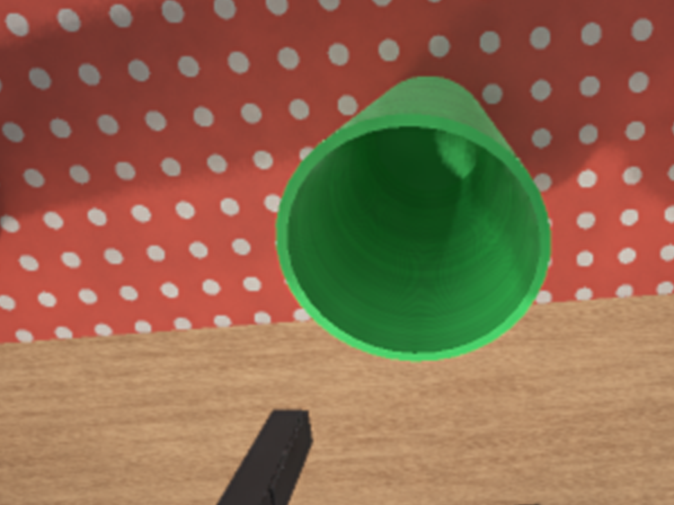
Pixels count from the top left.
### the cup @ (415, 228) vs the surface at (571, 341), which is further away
The surface at (571, 341)

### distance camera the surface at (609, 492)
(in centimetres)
134.5 centimetres

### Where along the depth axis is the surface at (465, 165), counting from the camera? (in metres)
0.251 metres

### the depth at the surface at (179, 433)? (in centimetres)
146.6 centimetres

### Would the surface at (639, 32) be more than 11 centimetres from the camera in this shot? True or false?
True

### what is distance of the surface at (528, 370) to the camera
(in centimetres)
122.0 centimetres

